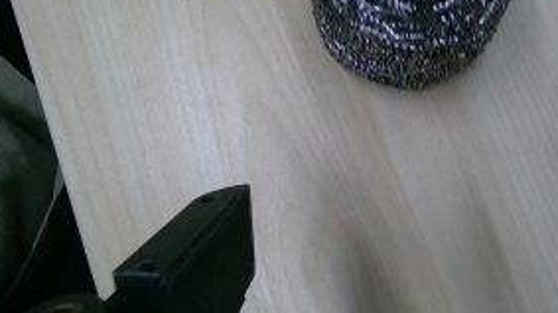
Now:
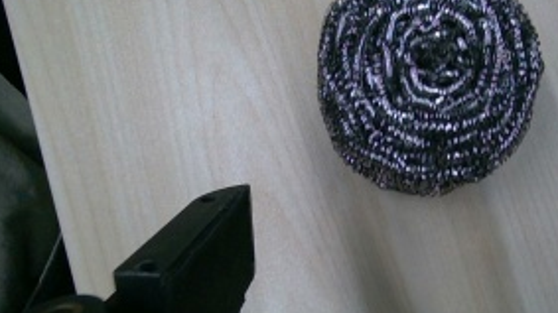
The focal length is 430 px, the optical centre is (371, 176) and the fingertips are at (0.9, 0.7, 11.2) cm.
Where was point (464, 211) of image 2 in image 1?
[452, 106]
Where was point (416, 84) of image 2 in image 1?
out of view
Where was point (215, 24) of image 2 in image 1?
out of view
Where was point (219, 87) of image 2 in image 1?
[210, 6]
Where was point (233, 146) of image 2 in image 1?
[226, 63]
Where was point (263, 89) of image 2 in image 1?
[253, 6]
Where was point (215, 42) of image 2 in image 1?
out of view
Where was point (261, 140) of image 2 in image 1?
[253, 55]
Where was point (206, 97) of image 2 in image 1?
[197, 16]
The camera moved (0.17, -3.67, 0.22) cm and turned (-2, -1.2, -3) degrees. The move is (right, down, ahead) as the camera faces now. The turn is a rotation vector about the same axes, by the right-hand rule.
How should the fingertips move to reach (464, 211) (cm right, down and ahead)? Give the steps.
Match in image 1: (452, 106)
Lens distortion: small
Corrected for the turn = (452, 106) rotated by (2, 1.2, 3) degrees = (466, 95)
Parallax in y = 95 − 211 = -116 px
Pixels from centre = 95 − 176 = -81 px
Depth = (focal length × move down − pixels from centre × move ahead) / parallax = (430 × (-3.67) − (-81) × 0.22) / (-116) = (-1578.1 − (-17.82)) / (-116) = -1560.28 / (-116) = 13.5 cm
Right of the camera = (x − centre x) × depth / focal length = (464 − 371) × 13.5 / 430 = 2.9 cm
Down from the camera = (y − centre y) × depth / focal length = (211 − 176) × 13.5 / 430 = 1.1 cm
From the fingertips = (right, down, depth) − fingertips = (2.9, 1.1, 13.5) − (0.9, 0.7, 11.2) = (2.0, 0.4, 2.3) cm
Between the fingers? no
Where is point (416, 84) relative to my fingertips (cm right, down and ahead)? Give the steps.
Match in image 1: out of view, so can't triangulate
Depth by eye ≈ 10.1 cm
Right of the camera = (x − centre x) × depth / focal length = (416 − 371) × 10.1 / 430 = 1.1 cm
Down from the camera = (y − centre y) × depth / focal length = (84 − 176) × 10.1 / 430 = -2.2 cm
From the fingertips = (right, down, depth) − fingertips = (1.1, -2.2, 10.1) − (0.9, 0.7, 11.2) = (0.2, -2.9, -1.1) cm
Between the fingers? no
